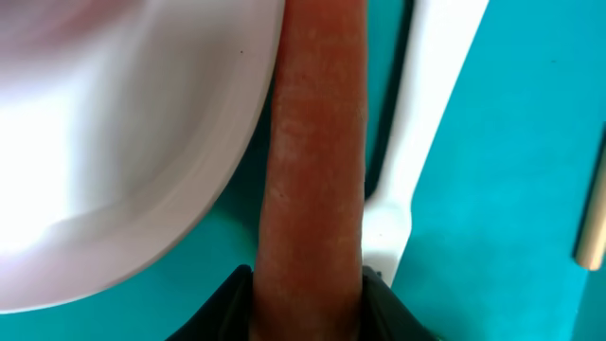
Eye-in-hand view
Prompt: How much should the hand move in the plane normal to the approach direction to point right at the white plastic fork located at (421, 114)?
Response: 3.6 cm right / 4.8 cm up

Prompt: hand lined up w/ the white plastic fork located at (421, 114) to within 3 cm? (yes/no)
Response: No

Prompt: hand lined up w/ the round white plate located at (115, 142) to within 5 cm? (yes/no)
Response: No

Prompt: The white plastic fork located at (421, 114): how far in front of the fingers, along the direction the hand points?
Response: About 1.8 cm

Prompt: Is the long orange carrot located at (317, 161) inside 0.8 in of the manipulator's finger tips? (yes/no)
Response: No

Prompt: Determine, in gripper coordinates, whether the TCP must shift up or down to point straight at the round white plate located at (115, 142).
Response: Up

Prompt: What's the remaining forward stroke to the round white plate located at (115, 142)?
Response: About 1.7 cm

